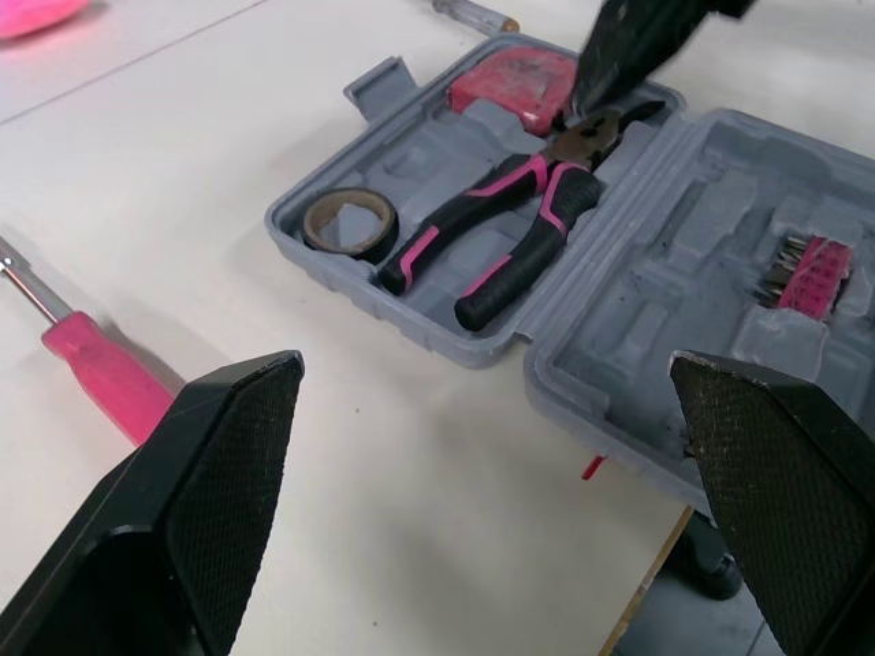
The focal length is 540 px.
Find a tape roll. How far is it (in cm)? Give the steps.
Pixel: (375, 249)
Opposite edges: (307, 211), (397, 233)
Apparent span = sqrt((397 - 307)**2 + (233 - 211)**2) = 93 px
Physical span ~ 4.2 cm
Depth = focal length * physical span / apparent span = 540 * 4.2 / 93 = 24.4 cm
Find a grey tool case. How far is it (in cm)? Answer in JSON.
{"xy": [654, 276], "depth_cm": 21.8}
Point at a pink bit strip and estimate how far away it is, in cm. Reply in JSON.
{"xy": [536, 164], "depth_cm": 24.7}
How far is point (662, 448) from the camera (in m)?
0.17
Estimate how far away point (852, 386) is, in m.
0.19
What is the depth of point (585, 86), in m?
0.22
